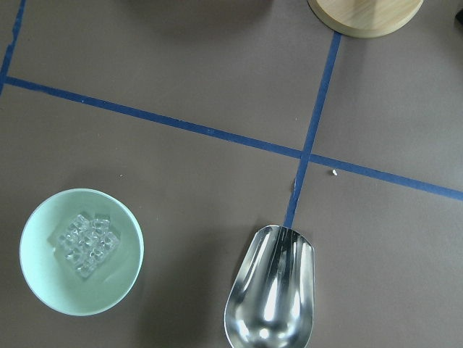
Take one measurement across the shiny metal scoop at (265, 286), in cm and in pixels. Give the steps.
True size ≈ 9.3 cm
Edge pixels: (233, 286), (313, 286)
Apparent size = 313 − 233 = 80 px
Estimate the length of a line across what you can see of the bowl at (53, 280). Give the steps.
True size ≈ 13.5 cm
Edge pixels: (25, 224), (135, 279)
Apparent size = √((135 − 25)² + (279 − 224)²) = 123 px
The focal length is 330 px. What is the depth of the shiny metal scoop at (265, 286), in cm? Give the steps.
Distance = focal length × true size ÷ apparent size = 330 × 9.3 ÷ 80 = 38.4 cm
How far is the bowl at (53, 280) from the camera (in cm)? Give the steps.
Distance = focal length × true size ÷ apparent size = 330 × 13.5 ÷ 123 = 36.2 cm
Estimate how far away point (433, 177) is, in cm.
40.2
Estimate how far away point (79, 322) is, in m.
0.412
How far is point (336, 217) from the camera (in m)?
0.405
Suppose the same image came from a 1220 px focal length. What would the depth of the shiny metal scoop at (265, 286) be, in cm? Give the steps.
Distance = focal length × true size ÷ apparent size = 1220 × 9.3 ÷ 80 = 141.8 cm
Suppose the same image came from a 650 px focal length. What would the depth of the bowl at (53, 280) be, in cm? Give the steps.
Distance = focal length × true size ÷ apparent size = 650 × 13.5 ÷ 123 = 71.3 cm
